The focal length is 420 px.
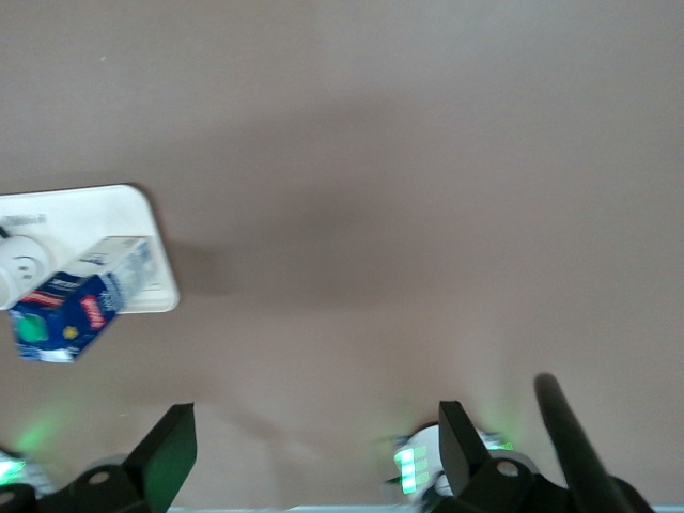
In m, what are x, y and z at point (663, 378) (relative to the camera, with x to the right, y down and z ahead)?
(0.507, 0.192, 0.651)

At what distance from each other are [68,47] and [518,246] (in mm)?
661

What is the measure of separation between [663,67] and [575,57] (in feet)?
0.32

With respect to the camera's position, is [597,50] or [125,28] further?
[125,28]

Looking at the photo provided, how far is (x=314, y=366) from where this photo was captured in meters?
0.72

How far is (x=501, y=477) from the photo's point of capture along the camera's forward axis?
3.94 inches

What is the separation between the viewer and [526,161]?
53.1cm

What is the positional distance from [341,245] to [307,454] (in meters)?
0.47

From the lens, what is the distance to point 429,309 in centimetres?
64.5

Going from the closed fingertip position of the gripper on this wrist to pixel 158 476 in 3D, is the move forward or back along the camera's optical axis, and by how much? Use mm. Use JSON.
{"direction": "back", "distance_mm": 44}

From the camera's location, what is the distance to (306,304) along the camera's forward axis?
668 millimetres

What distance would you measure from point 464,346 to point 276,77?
489 millimetres

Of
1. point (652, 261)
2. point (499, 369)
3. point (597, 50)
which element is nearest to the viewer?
point (597, 50)

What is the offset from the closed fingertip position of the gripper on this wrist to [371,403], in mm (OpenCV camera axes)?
(60, 204, 584)

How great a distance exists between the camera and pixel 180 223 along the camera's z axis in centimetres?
63.2

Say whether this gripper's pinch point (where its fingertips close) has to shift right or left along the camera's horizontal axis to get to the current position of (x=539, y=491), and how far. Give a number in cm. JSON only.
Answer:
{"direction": "right", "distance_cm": 5.8}

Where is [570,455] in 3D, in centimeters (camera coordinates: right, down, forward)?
(6.7, 5.9, 12.2)

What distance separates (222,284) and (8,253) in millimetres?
318

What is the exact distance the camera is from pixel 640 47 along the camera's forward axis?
46.1 centimetres

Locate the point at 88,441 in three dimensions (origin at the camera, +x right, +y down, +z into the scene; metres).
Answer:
(-0.564, 0.405, 0.902)

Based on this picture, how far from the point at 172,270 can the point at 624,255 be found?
0.68 m

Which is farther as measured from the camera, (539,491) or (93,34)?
(93,34)

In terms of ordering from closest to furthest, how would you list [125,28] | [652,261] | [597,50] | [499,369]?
[597,50] → [125,28] → [652,261] → [499,369]

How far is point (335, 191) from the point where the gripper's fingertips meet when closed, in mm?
443

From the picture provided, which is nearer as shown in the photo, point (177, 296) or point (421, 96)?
point (421, 96)

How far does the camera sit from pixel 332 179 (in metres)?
0.57

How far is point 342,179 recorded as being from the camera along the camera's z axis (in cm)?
57.0
